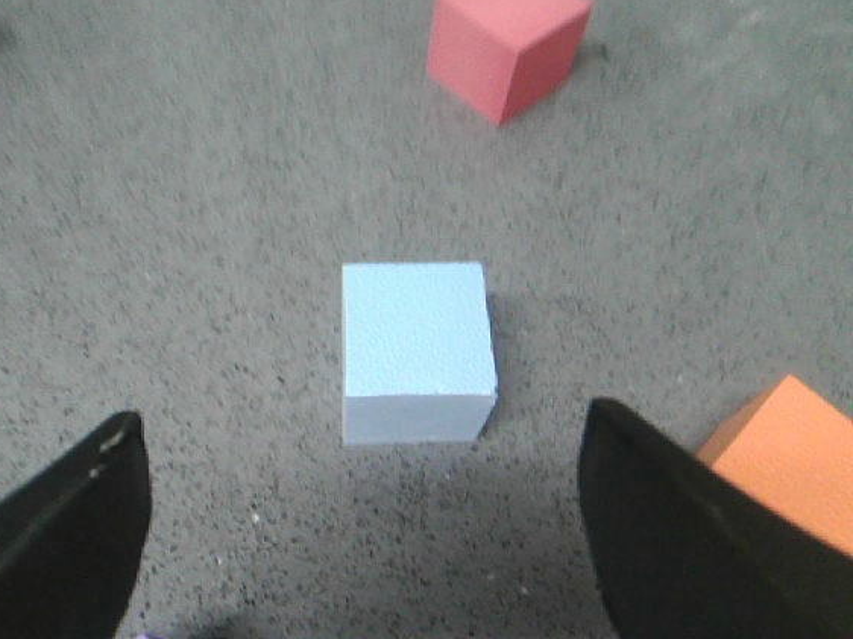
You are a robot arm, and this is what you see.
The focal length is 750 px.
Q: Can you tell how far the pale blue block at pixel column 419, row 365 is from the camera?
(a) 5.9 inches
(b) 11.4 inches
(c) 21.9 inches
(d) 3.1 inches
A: b
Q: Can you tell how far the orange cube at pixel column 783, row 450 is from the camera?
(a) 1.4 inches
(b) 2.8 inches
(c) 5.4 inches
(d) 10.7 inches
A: d
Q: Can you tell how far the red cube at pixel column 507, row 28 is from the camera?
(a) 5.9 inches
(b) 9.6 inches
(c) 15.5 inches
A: c
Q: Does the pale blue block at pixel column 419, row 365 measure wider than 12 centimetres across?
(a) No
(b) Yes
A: a
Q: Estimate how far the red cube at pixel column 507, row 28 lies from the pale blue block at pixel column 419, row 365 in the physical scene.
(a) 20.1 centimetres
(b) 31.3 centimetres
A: a
